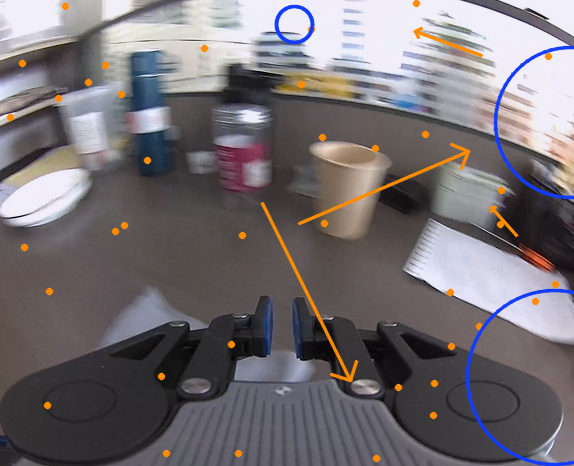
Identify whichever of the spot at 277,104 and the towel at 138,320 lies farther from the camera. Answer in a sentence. Between the spot at 277,104 and the towel at 138,320, the greater distance from the camera belongs to the spot at 277,104.
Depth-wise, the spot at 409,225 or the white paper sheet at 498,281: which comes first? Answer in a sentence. When the spot at 409,225 and the white paper sheet at 498,281 are compared by distance to the camera, the closer is the white paper sheet at 498,281.
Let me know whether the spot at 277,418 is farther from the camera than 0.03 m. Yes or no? yes
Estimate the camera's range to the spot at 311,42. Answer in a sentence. Measured from the camera, the spot at 311,42 is 0.387 m away.
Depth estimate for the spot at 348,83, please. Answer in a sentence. The estimated depth of the spot at 348,83 from the camera is 0.403 m.
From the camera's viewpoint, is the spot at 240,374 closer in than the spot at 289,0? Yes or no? yes
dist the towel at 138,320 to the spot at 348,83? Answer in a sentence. The straight-line distance between the towel at 138,320 and the spot at 348,83 is 0.428 m.
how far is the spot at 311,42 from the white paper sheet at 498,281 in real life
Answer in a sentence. The white paper sheet at 498,281 and the spot at 311,42 sit about 0.433 m from each other.
